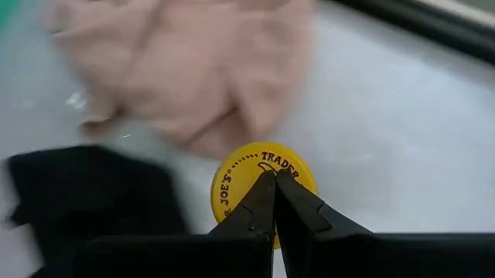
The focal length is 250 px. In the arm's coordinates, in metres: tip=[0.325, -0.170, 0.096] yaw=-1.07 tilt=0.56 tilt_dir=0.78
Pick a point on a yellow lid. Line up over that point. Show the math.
Yellow lid: at (257, 157)
Going straight down, the gripper lands at: (286, 183)
Offset right in the image ~ -0.007 m
Offset up in the image ~ 0.010 m
Image right, in the arm's axes = (cos(yaw), sin(yaw)) = (cos(-1.07), sin(-1.07)) = (0.480, -0.877)
Image up, in the arm's axes = (-sin(yaw), cos(yaw)) = (0.877, 0.480)
Move = offset right * image right + offset up * image up = -0.007 * (0.480, -0.877) + 0.010 * (0.877, 0.480) = (0.005, 0.011) m
Goal = tip + move = (0.325, -0.170) + (0.005, 0.011) = (0.330, -0.159) m
Distance to move = sqrt(0.005**2 + 0.011**2) = 0.012 m
Lined up already (within 0.02 m)? 0.012 < 0.02, so yes
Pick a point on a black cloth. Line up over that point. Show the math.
Black cloth: at (95, 193)
Going straight down, the gripper lands at: (286, 183)
Offset right in the image ~ -0.130 m
Offset up in the image ~ -0.008 m
Image right, in the arm's axes = (cos(yaw), sin(yaw)) = (cos(-1.07), sin(-1.07)) = (0.480, -0.877)
Image up, in the arm's axes = (-sin(yaw), cos(yaw)) = (0.877, 0.480)
Move = offset right * image right + offset up * image up = -0.130 * (0.480, -0.877) + (-0.008) * (0.877, 0.480) = (-0.069, 0.110) m
Goal = tip + move = (0.325, -0.170) + (-0.069, 0.110) = (0.256, -0.060) m
Distance to move = sqrt((-0.069)**2 + 0.110**2) = 0.130 m
Lined up already (within 0.02 m)? 0.130 >= 0.02, so no
